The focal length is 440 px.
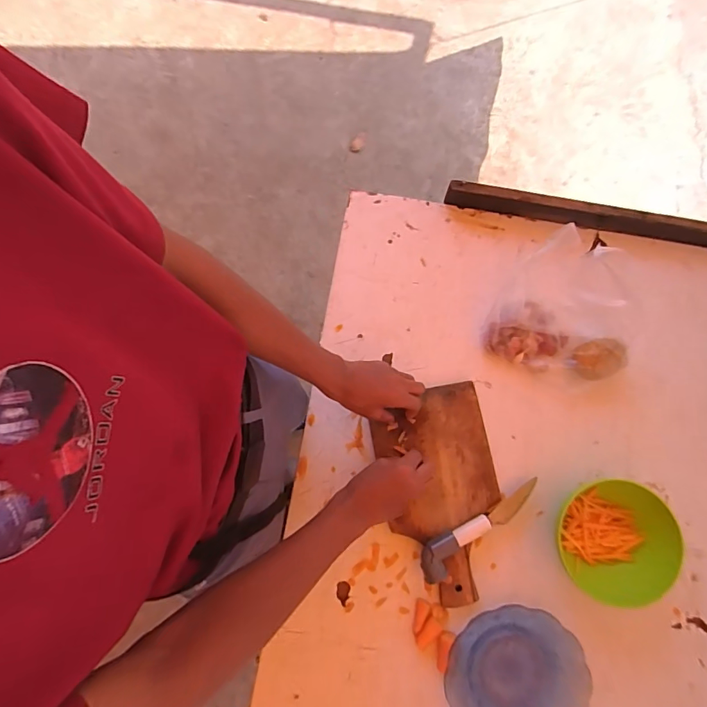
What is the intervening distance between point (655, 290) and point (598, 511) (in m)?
0.339

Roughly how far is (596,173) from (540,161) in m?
0.189

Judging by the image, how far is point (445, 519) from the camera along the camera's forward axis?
61.1 centimetres

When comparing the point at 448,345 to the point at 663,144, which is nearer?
the point at 448,345

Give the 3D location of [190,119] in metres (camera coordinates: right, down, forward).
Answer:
(-0.578, -0.828, 1.549)

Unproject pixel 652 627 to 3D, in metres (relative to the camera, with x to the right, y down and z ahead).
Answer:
(0.413, 0.380, 0.606)

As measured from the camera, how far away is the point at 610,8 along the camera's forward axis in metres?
1.563

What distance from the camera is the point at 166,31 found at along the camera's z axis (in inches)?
61.82

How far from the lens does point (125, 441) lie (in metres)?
0.288

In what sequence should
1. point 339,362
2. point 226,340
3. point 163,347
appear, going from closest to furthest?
point 163,347, point 226,340, point 339,362

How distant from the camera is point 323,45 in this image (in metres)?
1.574

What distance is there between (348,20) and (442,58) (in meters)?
0.369

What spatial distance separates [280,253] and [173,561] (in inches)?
48.39

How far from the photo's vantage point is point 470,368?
2.167 feet

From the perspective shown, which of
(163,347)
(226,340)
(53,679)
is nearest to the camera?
(53,679)

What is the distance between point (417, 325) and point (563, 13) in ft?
5.266

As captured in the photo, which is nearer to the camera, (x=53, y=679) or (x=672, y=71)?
(x=53, y=679)

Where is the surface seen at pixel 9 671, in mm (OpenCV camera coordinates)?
(-161, 148, 204)

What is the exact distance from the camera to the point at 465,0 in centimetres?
161.3

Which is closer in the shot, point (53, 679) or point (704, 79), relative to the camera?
point (53, 679)

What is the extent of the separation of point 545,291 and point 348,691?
61.4cm

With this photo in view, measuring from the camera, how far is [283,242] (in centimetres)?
147.5

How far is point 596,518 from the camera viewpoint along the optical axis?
601 mm
